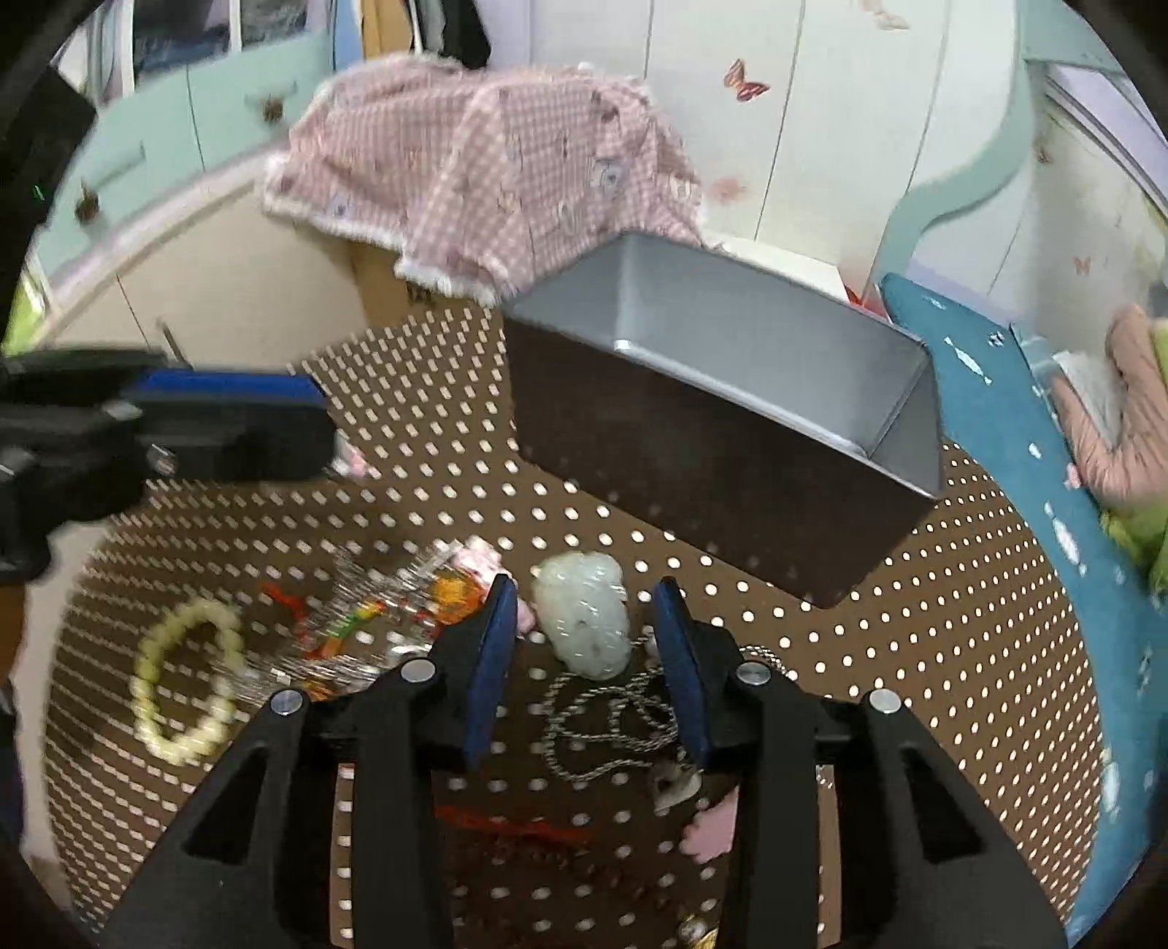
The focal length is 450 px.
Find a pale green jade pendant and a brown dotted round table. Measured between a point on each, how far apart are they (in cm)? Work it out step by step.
Pale green jade pendant: pixel (588, 621), depth ≈ 11.8 cm
Brown dotted round table: pixel (950, 621), depth ≈ 13.5 cm
Gap across the image ≈ 15.4 cm
Depth gap = 13.5 − 11.8 = 1.7 cm
Total distance = √(gap across the image² + depth gap²) = √(15.4² + 1.7²) = 15.5 cm
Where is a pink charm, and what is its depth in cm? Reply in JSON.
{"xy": [712, 829], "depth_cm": 9.3}
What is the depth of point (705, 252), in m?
0.169
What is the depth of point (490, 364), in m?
0.223
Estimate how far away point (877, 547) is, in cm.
11.1
